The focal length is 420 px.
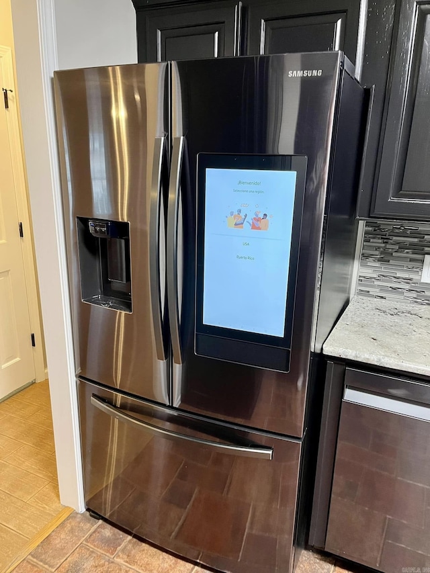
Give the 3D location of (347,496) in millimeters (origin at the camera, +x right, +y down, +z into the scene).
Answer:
(480, 759, 1517)

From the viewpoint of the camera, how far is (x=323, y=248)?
123 centimetres

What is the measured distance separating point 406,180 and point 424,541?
125 cm

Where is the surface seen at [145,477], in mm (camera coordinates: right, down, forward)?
(-274, 755, 1652)

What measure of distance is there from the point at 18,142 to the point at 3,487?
193cm

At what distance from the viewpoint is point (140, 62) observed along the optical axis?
174cm

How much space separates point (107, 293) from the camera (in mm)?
1638

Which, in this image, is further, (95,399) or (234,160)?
(95,399)

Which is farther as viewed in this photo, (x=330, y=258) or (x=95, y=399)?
(x=95, y=399)

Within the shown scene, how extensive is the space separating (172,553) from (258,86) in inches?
69.4

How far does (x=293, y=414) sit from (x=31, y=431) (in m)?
1.77

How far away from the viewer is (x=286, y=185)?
1.16m

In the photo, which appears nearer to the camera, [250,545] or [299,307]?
[299,307]

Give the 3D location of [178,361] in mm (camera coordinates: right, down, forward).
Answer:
(-126, 260, 1446)

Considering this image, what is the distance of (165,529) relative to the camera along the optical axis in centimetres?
168

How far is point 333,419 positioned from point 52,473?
1497 millimetres

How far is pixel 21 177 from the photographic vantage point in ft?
8.58

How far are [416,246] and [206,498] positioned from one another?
1359 mm

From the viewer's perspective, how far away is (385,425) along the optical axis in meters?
1.39

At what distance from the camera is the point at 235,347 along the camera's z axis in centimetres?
135

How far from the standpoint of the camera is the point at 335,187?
1.24m
